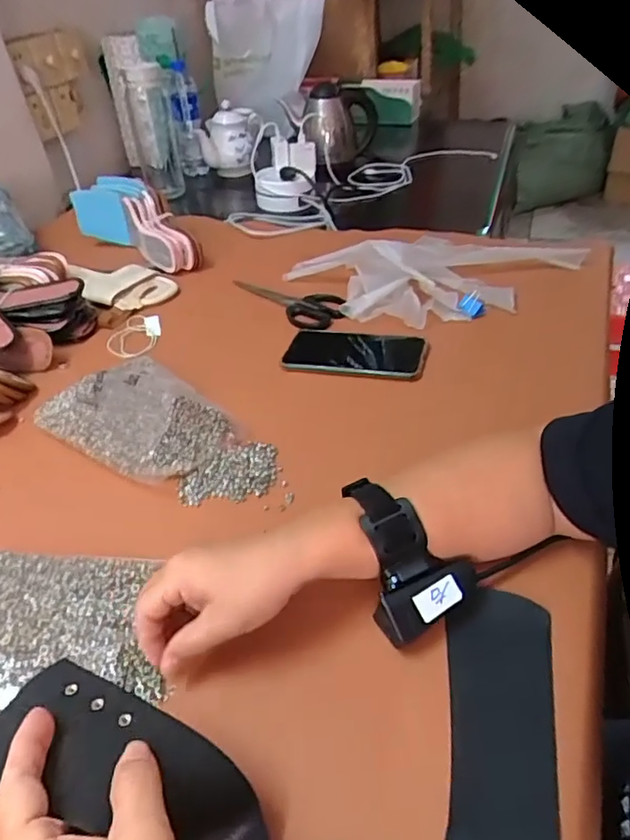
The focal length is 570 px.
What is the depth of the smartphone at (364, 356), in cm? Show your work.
Opposite edges: (287, 348), (426, 360)
Actual span across the line of sight ≈ 15.6 cm
Span in the image = √((426 − 287)² + (360 − 348)²) = 140 px
Depth = focal length × actual span / span in the image = 570 × 15.6 / 140 = 63.5 cm
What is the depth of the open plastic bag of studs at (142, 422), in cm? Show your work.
Opposite edges: (77, 382), (267, 493)
Actual span across the line of sight ≈ 21.2 cm
Span in the image = √((267 − 77)² + (493 − 382)²) = 220 px
Depth = focal length × actual span / span in the image = 570 × 21.2 / 220 = 54.9 cm
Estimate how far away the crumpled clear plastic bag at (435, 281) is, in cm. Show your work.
Opposite edges: (292, 268), (581, 266)
Actual span across the line of sight ≈ 35.8 cm
Span in the image = √((581 − 292)² + (268 − 266)²) = 289 px
Depth = focal length × actual span / span in the image = 570 × 35.8 / 289 = 70.6 cm
